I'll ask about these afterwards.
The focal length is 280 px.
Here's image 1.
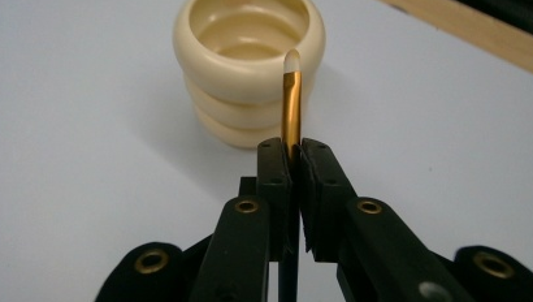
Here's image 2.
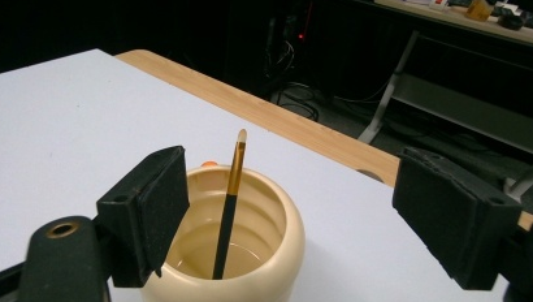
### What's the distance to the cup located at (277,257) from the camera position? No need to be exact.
6 in.

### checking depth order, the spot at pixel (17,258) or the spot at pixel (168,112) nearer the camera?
The spot at pixel (17,258).

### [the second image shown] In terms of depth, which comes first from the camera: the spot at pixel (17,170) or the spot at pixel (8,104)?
The spot at pixel (17,170).

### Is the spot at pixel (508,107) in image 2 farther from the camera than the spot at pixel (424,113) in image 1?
Yep.

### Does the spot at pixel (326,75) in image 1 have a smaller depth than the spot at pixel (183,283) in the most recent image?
Nope.

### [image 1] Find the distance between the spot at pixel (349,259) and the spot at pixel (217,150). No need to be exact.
7 in.

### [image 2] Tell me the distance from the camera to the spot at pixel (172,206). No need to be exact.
3 in.

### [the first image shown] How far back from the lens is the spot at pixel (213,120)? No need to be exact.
9 in.

